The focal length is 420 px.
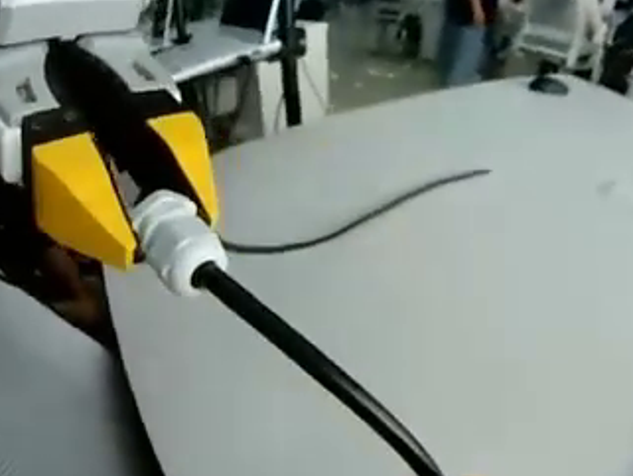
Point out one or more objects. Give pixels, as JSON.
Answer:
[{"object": "black cable", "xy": [316, 370]}]

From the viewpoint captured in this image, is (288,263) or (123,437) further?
(288,263)

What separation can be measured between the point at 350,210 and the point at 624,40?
8.508ft

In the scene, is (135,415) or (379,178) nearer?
(135,415)

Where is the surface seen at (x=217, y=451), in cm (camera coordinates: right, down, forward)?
(-7.6, 14.1, 25.7)

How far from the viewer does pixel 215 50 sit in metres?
0.66

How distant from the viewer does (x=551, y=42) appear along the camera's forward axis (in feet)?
7.76

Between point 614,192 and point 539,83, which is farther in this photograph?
point 539,83

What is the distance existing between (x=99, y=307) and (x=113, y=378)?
0.45 metres

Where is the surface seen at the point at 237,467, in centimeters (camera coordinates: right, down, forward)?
(-6.1, 14.7, 24.6)

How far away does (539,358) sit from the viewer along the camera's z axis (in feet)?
0.90

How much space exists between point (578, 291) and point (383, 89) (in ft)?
10.33

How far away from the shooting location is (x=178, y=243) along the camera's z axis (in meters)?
0.11

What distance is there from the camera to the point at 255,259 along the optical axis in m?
0.42

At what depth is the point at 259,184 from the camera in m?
0.56

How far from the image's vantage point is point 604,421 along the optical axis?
21.7cm

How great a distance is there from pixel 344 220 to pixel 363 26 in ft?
15.62

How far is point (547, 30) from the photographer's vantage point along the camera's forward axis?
2.36 m
